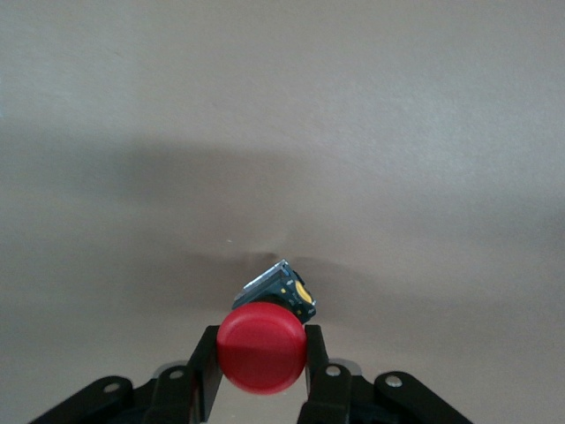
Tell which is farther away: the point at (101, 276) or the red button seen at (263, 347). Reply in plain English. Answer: It would be the point at (101, 276).
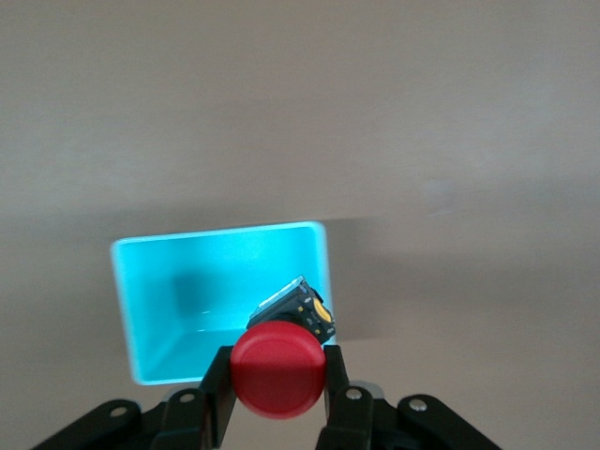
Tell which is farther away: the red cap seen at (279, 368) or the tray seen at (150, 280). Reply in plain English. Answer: It would be the tray.
